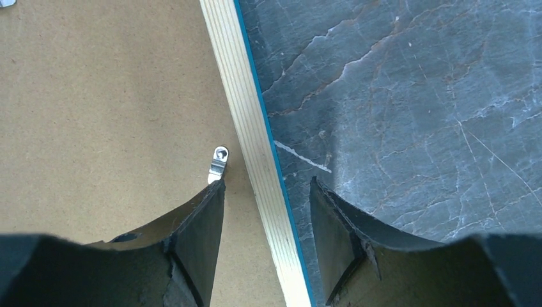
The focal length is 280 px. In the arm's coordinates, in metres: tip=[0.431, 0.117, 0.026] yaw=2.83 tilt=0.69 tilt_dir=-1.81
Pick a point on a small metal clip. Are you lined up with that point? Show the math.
Small metal clip: pixel (217, 169)
Going straight down, the gripper lands at: (266, 185)
Error right in the picture ≈ -0.029 m
Error up in the picture ≈ 0.006 m
Picture right, in the arm's axes = (cos(yaw), sin(yaw)) = (cos(2.83), sin(2.83)) = (-0.952, 0.307)
Picture up, in the arm's axes = (-sin(yaw), cos(yaw)) = (-0.307, -0.952)
Move = error right · picture right + error up · picture up = -0.029 · (-0.952, 0.307) + 0.006 · (-0.307, -0.952) = (0.026, -0.015) m
New position = tip + move = (0.431, 0.117) + (0.026, -0.015) = (0.457, 0.102) m
Distance to move = √(0.026² + (-0.015)²) = 0.030 m
Lined up (within 0.02 m)? 0.030 ≥ 0.02, so no
